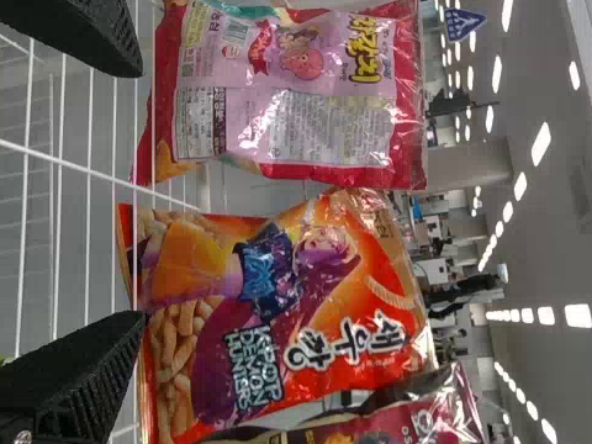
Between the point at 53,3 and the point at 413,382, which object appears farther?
the point at 413,382

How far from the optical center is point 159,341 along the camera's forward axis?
33.7 cm

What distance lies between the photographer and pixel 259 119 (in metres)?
0.380

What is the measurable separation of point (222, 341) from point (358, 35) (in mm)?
254

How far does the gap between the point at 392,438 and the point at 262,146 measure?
0.754 ft

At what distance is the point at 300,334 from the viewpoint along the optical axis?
33.6 centimetres

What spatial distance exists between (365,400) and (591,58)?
320 mm

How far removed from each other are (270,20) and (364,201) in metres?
0.171

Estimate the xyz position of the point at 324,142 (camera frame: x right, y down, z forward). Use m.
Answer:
(0.024, -0.064, 0.387)

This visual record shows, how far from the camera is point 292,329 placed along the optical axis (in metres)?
0.336

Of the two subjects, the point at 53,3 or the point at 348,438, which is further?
the point at 348,438

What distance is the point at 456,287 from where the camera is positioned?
423.0 centimetres

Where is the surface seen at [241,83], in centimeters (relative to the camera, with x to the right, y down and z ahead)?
(-4.2, -10.8, 37.5)

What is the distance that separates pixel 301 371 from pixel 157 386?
9.6 centimetres

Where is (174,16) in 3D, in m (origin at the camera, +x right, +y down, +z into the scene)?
(-0.098, -0.167, 0.392)

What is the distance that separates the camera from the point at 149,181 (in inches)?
15.36

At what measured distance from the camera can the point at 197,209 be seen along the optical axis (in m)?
0.446

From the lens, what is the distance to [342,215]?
380 mm

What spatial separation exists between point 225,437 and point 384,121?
0.849ft

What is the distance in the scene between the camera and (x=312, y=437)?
12.77 inches
